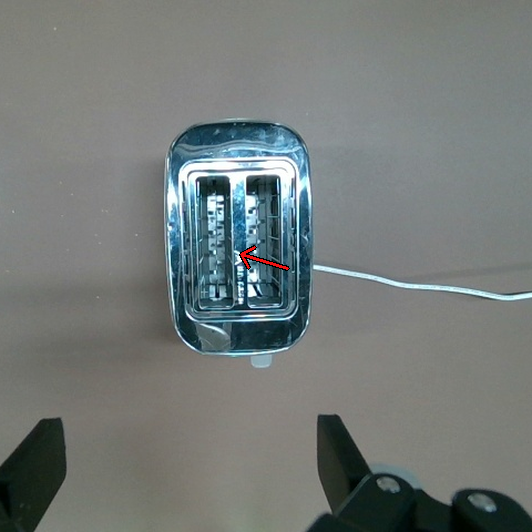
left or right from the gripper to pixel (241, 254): right
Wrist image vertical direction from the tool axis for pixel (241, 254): up
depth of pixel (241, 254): 18.0 in
